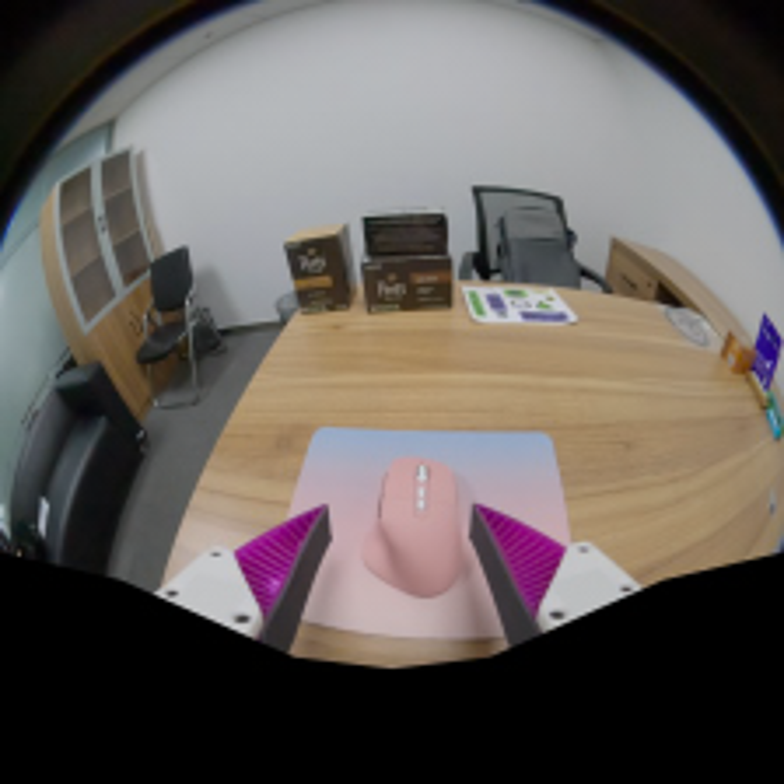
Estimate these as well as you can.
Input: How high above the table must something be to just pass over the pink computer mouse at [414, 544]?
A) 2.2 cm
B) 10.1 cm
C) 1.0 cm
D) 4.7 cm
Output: D
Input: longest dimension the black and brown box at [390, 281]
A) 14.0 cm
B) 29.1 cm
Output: A
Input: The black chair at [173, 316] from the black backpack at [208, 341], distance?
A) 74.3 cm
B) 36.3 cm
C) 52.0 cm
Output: B
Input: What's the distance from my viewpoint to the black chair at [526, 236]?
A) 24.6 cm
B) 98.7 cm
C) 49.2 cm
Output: B
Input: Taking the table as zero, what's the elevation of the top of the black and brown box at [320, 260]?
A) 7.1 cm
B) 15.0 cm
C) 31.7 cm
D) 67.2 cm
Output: B
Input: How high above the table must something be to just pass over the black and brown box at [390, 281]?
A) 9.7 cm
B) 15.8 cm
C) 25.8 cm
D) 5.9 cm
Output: A
